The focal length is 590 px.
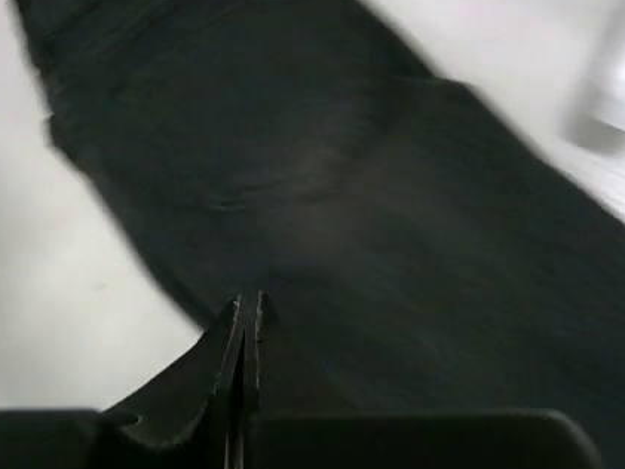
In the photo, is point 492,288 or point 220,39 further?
point 220,39

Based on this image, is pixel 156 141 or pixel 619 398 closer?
pixel 619 398

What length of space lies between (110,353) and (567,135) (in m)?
0.29

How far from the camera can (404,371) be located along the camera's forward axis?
0.27 meters

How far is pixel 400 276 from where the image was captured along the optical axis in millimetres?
280

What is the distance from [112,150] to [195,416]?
340mm

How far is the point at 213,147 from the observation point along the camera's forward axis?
0.35 meters

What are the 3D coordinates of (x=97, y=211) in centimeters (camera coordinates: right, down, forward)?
(-14.3, -1.5, 38.1)

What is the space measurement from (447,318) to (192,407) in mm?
208

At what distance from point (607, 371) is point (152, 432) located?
0.24 m

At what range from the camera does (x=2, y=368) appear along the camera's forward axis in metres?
0.38

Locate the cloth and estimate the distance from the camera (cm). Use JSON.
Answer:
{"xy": [284, 126], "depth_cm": 33.5}

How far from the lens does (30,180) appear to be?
0.41 meters

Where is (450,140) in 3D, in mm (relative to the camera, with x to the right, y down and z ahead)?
(69, -48, 303)

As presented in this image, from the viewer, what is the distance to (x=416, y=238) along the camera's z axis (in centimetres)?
28.2

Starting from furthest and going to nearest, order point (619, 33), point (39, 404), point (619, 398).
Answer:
1. point (39, 404)
2. point (619, 33)
3. point (619, 398)

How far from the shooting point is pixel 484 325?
26.9 centimetres

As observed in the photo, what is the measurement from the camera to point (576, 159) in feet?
0.99
